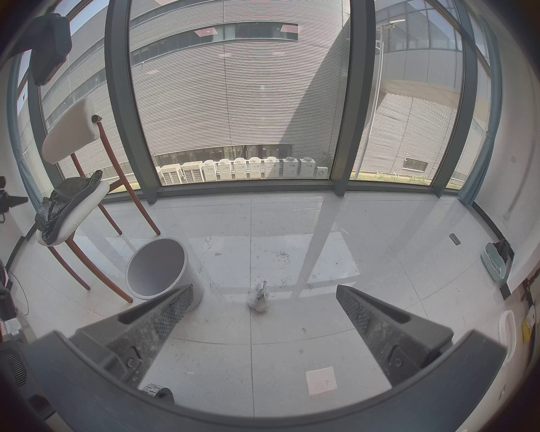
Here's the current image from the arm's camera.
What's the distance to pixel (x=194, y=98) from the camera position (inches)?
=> 28.2in
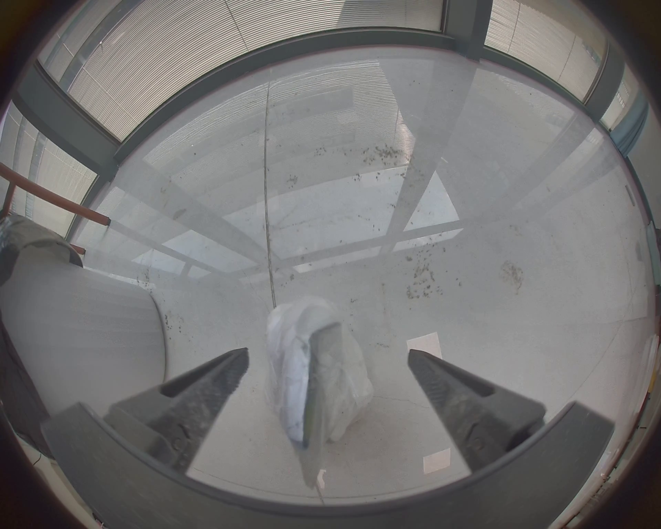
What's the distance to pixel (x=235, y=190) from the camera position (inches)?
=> 8.3in
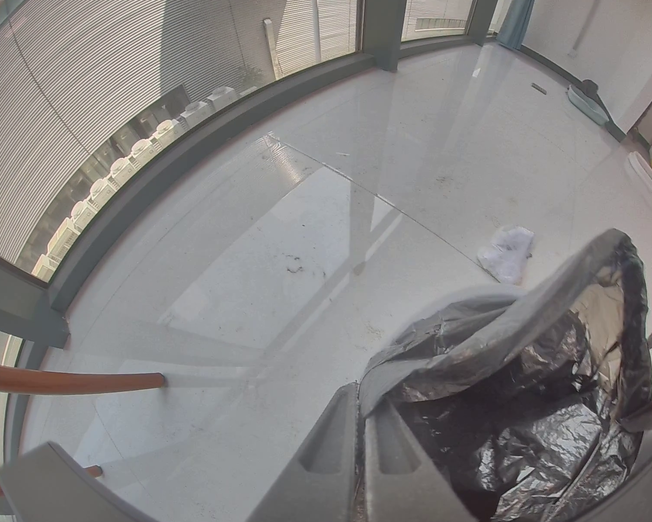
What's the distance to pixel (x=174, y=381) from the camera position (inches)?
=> 14.0in
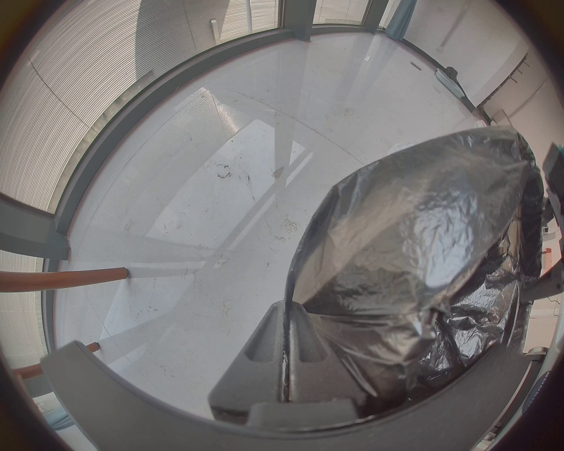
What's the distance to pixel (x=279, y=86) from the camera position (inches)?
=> 16.1in
